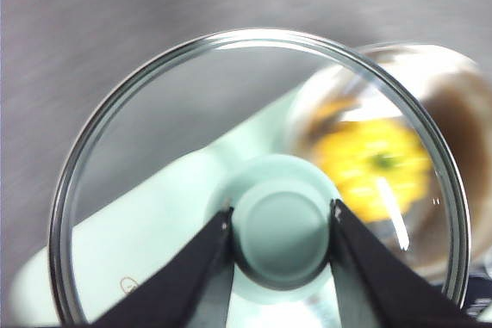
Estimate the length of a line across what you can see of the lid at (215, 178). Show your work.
Actual size ≈ 15.2 cm
Edges: (60, 178), (458, 178)
Apparent size = 458 - 60 = 398 px
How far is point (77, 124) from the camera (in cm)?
37.4
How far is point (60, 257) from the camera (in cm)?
13.7
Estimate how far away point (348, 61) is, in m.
0.165
